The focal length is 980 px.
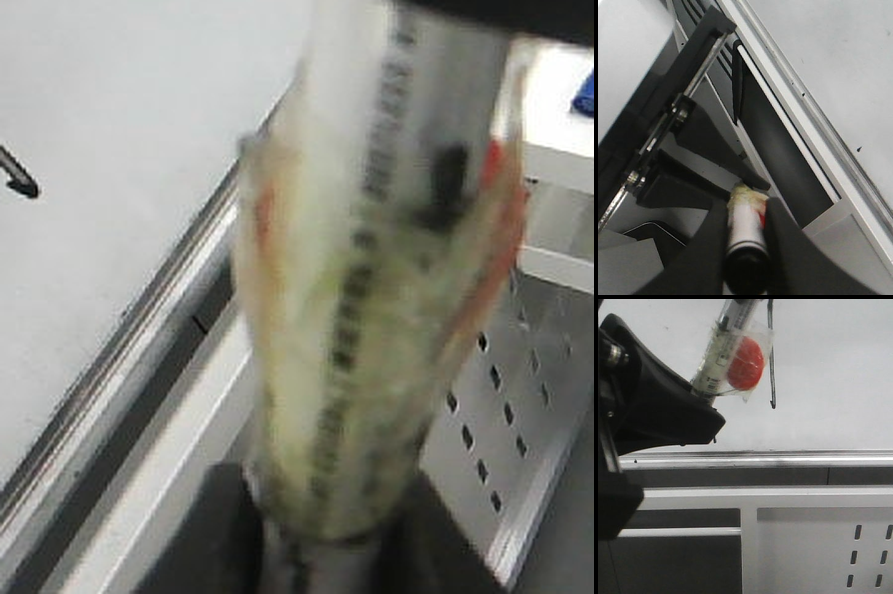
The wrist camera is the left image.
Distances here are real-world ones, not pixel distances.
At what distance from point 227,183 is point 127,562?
0.12 metres

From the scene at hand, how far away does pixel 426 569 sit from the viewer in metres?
0.09

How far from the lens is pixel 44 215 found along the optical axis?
0.24 metres

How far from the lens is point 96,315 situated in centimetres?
26.2

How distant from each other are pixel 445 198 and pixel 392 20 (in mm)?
15

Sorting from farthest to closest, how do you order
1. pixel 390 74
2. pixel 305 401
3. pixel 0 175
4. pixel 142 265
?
pixel 142 265 > pixel 0 175 > pixel 305 401 > pixel 390 74

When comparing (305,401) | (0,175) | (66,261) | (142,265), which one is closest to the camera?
(305,401)

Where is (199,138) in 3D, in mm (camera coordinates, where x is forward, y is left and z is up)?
(277, 28, 45)

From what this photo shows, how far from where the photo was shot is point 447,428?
51.5cm

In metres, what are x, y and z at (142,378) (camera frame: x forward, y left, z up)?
(0.281, 0.044, -0.023)

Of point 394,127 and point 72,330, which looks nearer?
point 394,127

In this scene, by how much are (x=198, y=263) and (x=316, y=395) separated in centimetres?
20.4

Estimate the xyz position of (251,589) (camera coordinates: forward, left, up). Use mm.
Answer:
(94, 4, -27)

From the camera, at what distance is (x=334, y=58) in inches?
2.60

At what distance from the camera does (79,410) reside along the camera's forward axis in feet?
0.87

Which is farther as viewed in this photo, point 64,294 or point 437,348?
point 64,294

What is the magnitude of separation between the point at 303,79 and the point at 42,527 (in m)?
0.22

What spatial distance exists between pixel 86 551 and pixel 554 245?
0.31 metres

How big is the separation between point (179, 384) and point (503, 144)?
0.792ft

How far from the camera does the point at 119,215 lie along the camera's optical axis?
259 mm

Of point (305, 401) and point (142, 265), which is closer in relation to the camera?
point (305, 401)

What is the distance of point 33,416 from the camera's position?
0.830ft

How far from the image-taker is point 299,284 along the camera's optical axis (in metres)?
0.08
